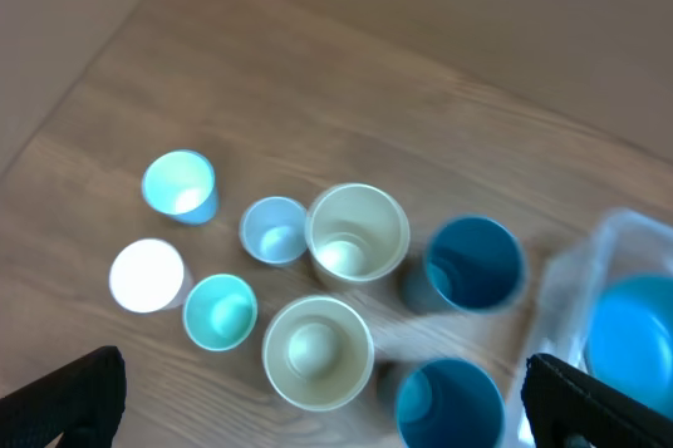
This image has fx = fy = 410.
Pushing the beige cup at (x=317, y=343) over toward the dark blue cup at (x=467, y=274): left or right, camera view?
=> Right.
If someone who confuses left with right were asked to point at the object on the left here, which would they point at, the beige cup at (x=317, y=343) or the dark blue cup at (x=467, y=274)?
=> The dark blue cup.
